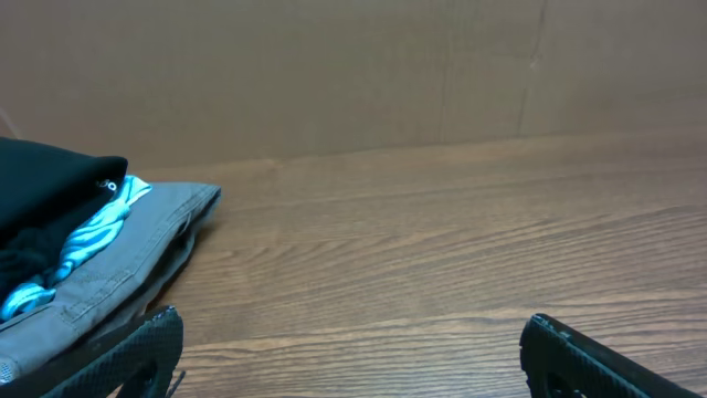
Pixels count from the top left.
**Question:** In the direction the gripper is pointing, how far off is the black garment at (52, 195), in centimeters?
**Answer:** 18.6

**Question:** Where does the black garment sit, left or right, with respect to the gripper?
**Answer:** left

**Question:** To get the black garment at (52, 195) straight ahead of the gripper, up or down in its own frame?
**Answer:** down

